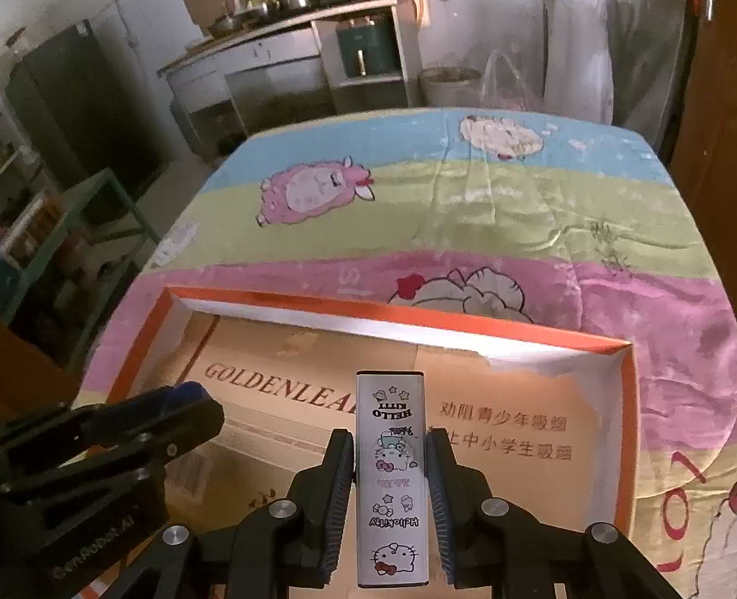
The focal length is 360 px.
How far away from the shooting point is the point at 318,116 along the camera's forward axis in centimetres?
160.5

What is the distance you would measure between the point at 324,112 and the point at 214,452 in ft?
5.734

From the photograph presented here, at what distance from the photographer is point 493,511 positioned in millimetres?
66

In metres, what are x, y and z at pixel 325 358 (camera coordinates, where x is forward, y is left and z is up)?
(0.206, 0.025, -0.034)

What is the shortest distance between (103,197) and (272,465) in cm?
252.0

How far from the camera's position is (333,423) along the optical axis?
178mm

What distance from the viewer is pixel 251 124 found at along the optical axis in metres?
1.641

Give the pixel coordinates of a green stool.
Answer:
[78,216]

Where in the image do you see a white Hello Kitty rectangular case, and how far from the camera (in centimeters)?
[392,472], 11.1 centimeters

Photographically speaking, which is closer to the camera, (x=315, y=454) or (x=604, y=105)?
(x=315, y=454)

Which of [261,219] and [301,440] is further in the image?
[261,219]

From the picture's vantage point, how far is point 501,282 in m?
0.217

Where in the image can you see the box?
(398, 311)

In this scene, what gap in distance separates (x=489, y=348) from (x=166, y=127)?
2.802m

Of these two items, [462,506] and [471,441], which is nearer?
[462,506]

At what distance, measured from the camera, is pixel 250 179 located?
38.2 centimetres

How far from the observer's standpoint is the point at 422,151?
0.333m

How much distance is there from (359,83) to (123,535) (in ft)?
5.435

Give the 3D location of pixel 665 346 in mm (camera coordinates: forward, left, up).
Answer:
(164, -181, -22)

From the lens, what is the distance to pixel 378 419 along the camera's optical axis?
0.397 ft
